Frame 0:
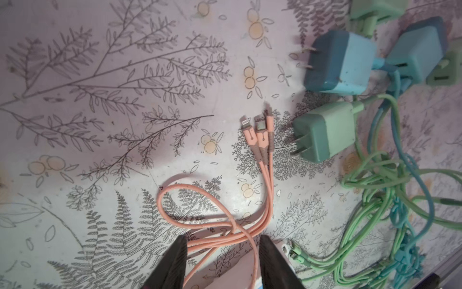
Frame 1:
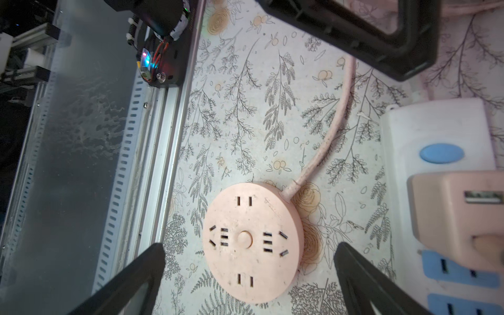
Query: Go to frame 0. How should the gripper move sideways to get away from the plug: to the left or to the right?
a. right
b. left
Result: b. left
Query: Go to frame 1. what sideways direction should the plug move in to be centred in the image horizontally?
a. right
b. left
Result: b. left
